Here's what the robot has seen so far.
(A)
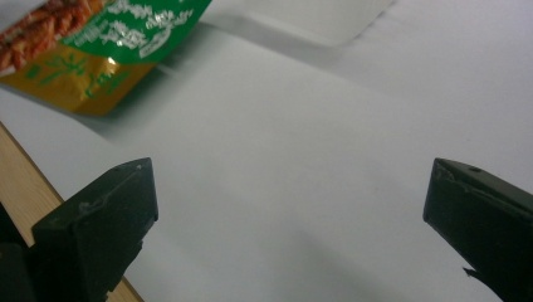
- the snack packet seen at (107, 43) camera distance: 25 cm
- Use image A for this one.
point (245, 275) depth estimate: 14 cm
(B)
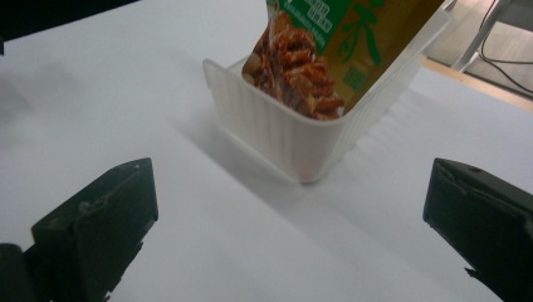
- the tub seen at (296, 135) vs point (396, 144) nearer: The tub seen at (296, 135)
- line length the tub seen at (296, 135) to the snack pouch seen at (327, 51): 7 cm
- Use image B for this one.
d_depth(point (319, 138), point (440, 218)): 11 cm
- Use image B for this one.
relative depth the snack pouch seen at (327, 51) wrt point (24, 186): -5 cm
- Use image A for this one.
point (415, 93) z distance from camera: 21 cm
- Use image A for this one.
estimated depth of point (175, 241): 15 cm
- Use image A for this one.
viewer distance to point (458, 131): 18 cm
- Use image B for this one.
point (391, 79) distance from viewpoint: 22 cm
